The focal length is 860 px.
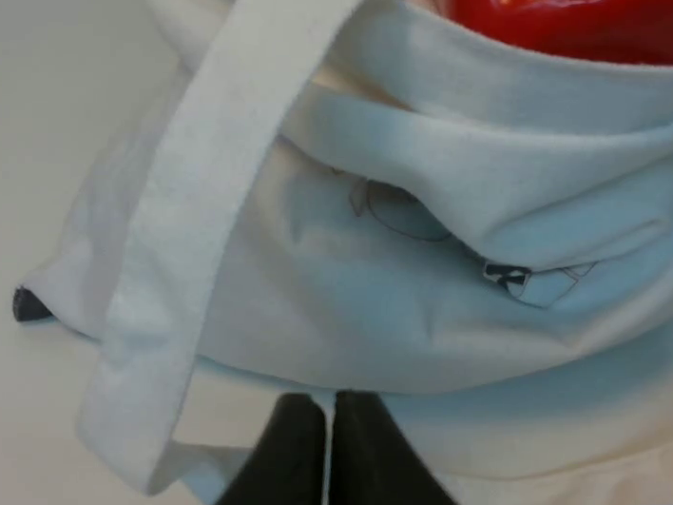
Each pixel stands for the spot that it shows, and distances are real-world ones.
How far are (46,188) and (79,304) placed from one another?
10.3cm

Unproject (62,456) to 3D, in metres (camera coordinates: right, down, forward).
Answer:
(-0.091, 0.068, 0.284)

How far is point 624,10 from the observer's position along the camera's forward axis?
0.19m

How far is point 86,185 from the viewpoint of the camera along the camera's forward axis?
31.5 cm

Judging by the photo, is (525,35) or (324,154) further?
(324,154)

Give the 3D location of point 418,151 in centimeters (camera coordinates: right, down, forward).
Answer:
(2.0, -2.5, 21.4)

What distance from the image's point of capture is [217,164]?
0.17 metres

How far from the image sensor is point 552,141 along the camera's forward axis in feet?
0.68

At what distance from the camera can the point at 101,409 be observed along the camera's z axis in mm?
193

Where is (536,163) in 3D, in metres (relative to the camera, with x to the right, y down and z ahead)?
(0.048, -0.022, 0.209)

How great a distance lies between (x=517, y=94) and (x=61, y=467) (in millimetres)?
189

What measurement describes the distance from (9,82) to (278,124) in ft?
1.12

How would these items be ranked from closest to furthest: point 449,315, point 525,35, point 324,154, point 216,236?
point 216,236 < point 525,35 < point 324,154 < point 449,315

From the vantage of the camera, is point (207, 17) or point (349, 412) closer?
point (349, 412)

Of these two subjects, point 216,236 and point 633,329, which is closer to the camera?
point 216,236

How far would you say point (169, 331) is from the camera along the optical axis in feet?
0.60

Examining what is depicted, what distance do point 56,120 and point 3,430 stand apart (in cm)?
19.2

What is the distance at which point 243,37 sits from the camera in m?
0.17

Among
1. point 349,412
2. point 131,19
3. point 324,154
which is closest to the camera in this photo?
point 349,412

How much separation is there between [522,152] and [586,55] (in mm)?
27

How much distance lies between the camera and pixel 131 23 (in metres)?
0.51

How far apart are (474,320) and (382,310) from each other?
0.093ft

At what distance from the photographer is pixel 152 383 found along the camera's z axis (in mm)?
186
